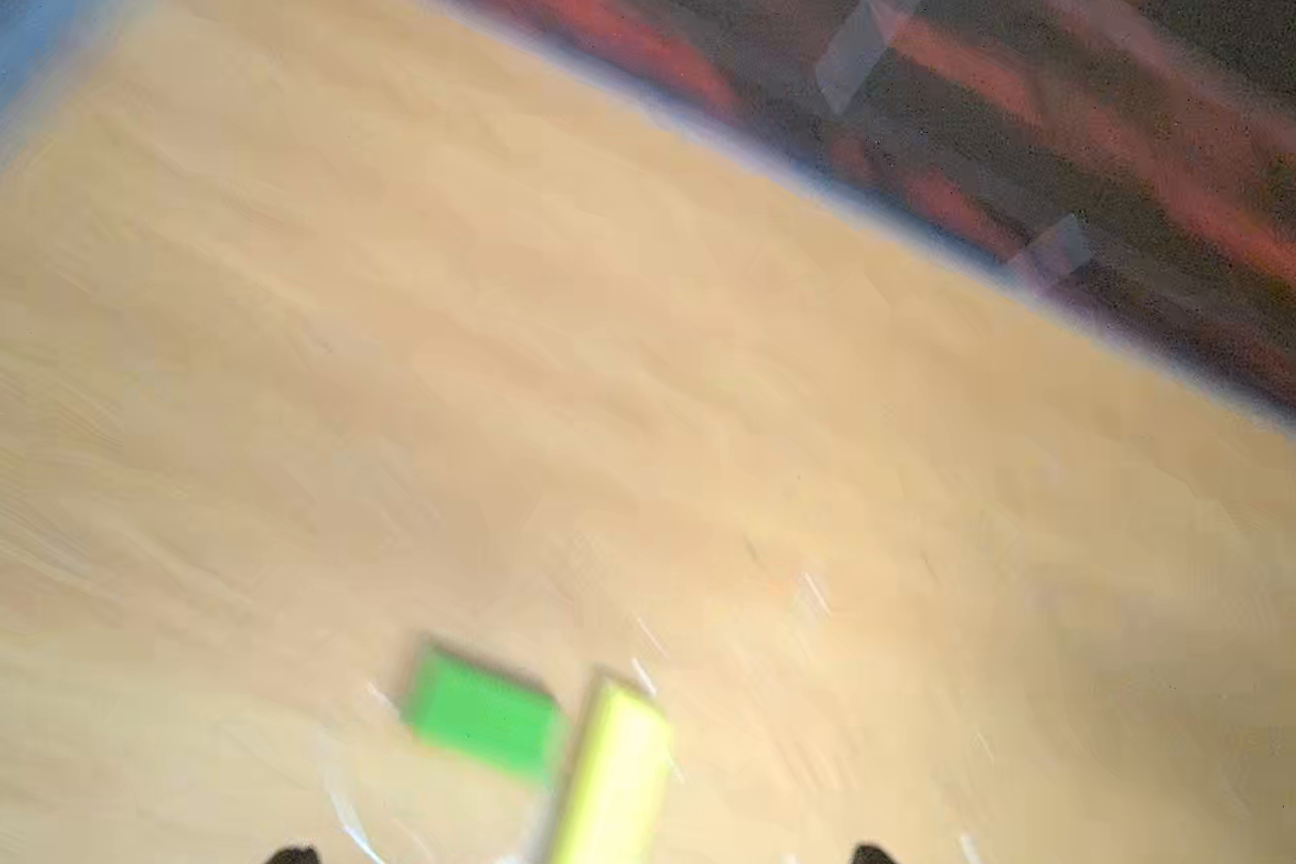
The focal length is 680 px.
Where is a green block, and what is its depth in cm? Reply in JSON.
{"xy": [484, 715], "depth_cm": 27.8}
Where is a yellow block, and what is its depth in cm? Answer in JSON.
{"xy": [612, 804], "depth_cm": 28.3}
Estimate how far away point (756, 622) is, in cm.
34.9
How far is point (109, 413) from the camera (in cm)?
28.4
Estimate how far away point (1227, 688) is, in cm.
44.3
